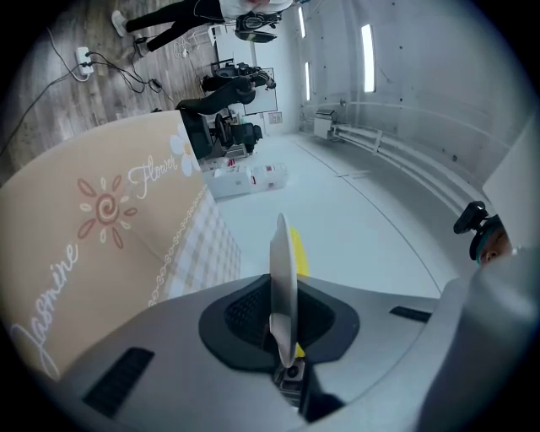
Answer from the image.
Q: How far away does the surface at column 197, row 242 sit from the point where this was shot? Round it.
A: 0.36 meters
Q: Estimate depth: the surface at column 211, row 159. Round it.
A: 2.13 meters
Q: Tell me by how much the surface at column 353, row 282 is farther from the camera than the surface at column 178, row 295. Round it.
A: 0.47 meters
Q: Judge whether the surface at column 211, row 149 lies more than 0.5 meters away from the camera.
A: yep
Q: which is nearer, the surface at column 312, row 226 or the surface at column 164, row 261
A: the surface at column 164, row 261
